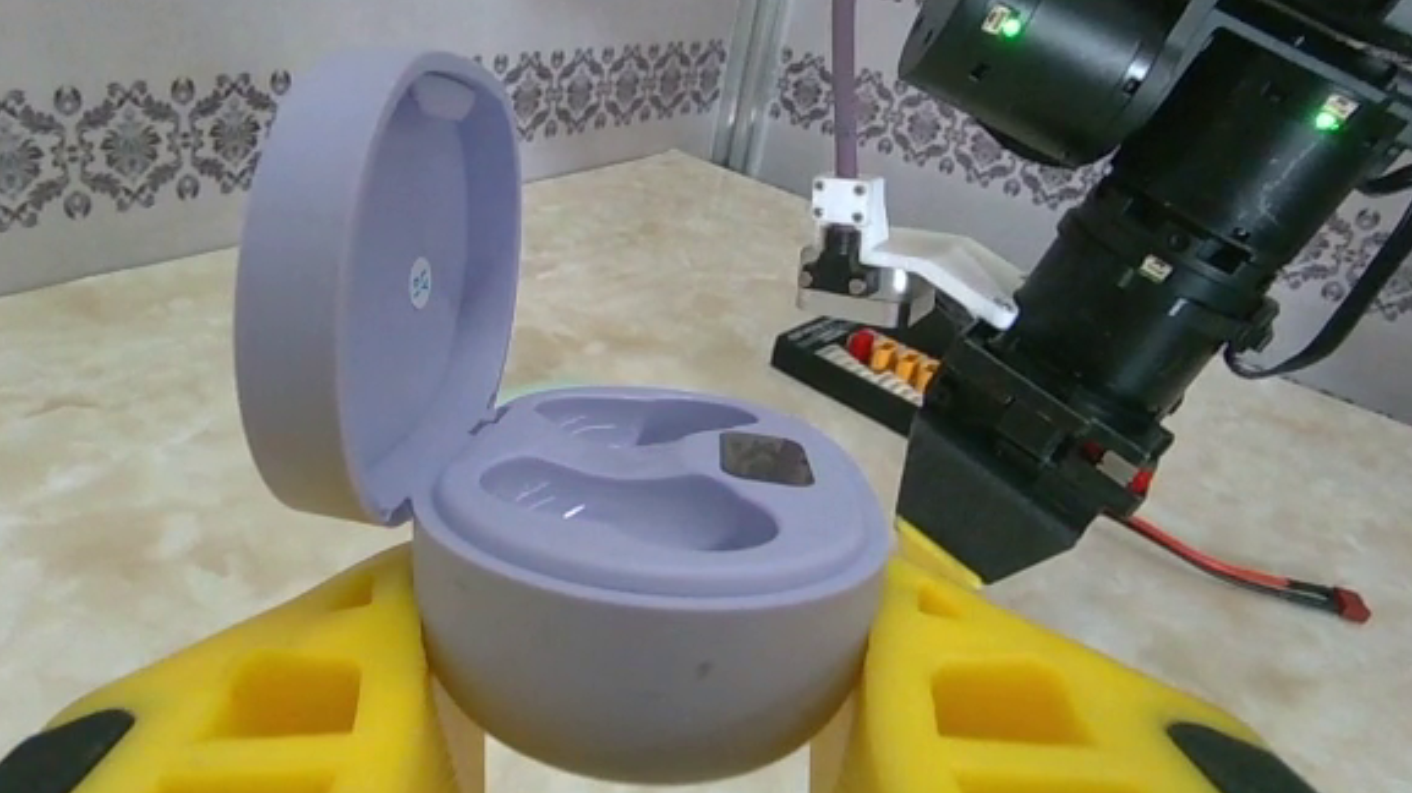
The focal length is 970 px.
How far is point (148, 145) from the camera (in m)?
0.52
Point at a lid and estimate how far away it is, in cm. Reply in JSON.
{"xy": [412, 221], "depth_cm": 9.9}
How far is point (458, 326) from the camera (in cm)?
11.4
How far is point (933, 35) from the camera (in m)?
0.26
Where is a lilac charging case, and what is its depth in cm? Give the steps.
Position in the image: (649, 564)
Opposite edges: (259, 162), (804, 741)
Size in the image = √((804 − 259)² + (741 − 162)²) = 795 px
Actual size ≈ 5.7 cm
Distance from the camera = focal length × actual size ÷ size in the image = 970 × 5.7 ÷ 795 = 7.0 cm
